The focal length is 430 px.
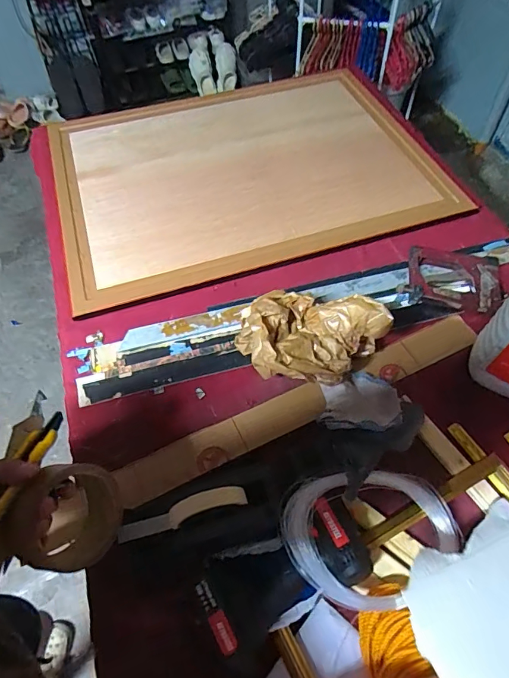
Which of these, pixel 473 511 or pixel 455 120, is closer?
pixel 473 511

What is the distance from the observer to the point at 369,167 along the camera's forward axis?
96.1cm

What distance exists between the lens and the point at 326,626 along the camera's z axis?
516mm

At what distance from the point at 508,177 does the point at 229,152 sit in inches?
64.42

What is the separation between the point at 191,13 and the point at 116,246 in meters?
2.16

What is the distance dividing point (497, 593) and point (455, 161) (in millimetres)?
2085

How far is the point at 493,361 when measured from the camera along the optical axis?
632mm

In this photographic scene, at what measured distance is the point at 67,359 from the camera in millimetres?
731

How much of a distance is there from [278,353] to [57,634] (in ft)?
3.50

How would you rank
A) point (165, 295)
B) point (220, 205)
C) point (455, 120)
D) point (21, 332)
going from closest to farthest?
point (165, 295)
point (220, 205)
point (21, 332)
point (455, 120)

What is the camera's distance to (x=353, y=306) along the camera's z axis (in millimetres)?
654

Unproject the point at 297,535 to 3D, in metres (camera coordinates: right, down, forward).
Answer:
(0.051, 0.233, 0.509)

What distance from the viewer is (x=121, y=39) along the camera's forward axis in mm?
2282

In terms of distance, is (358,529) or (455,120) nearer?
(358,529)

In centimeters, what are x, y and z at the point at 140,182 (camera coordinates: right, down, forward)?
(-25.7, -35.3, 96.9)

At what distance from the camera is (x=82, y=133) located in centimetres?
107.1

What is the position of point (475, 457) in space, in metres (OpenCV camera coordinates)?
(0.320, 0.172, 0.622)

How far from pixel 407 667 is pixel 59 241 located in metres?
0.88

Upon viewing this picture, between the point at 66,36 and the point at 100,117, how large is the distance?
1711 millimetres

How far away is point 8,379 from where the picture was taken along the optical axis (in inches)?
62.54

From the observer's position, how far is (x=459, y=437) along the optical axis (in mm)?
643

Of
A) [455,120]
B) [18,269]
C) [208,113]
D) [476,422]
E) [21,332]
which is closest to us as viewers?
[476,422]

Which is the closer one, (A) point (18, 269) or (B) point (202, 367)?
(B) point (202, 367)
